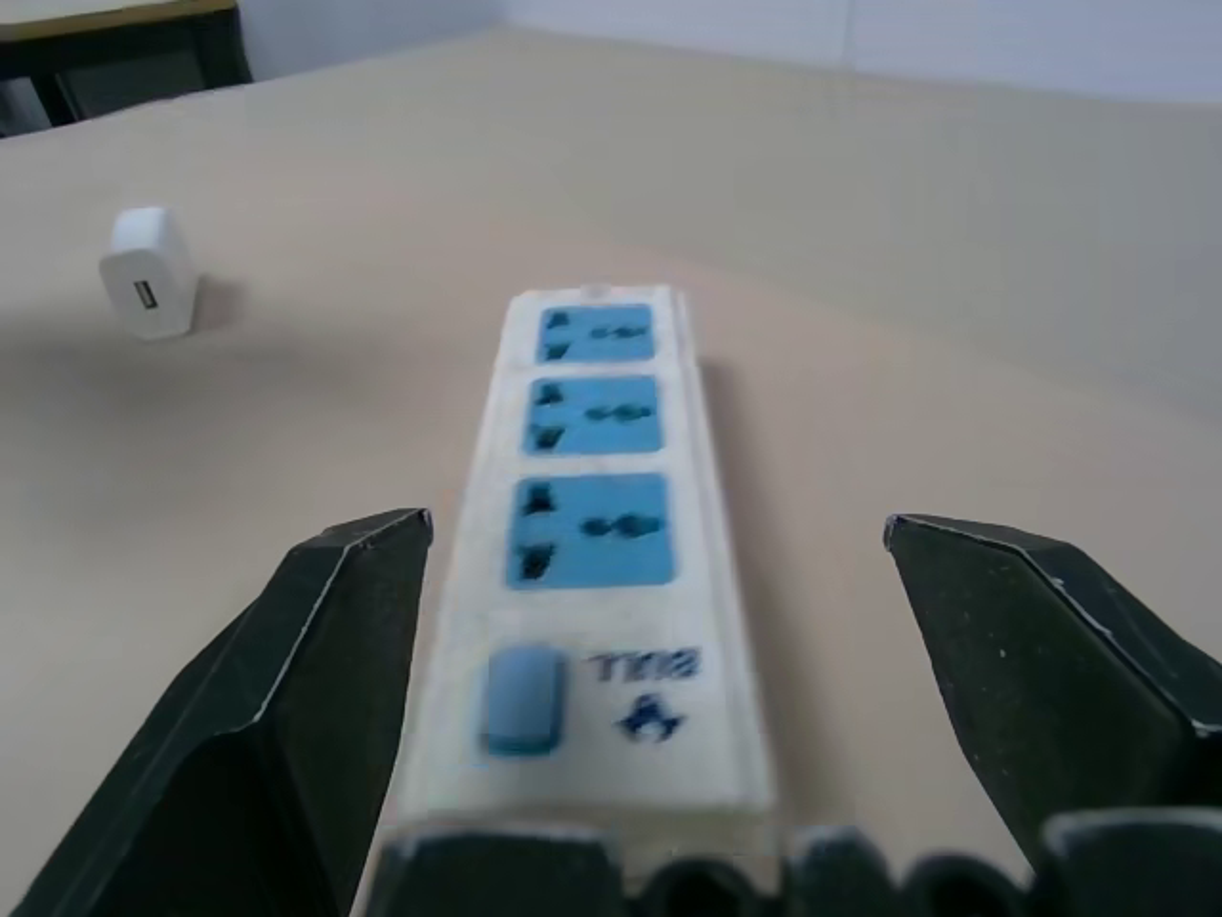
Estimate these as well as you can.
From this photo, how wide is the pale blue switch seen at x=524, y=702? Measure in cm.
1.3 cm
